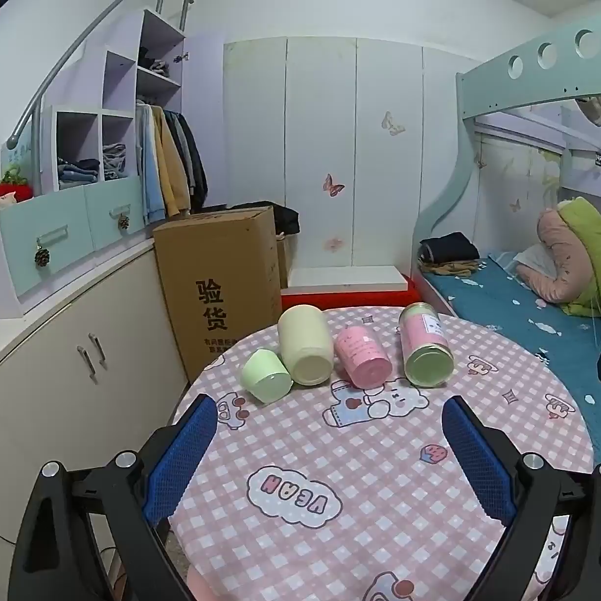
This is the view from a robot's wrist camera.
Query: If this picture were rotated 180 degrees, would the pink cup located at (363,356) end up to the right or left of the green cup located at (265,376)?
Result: Left
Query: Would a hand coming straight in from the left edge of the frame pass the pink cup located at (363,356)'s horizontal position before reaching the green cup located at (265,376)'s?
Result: No
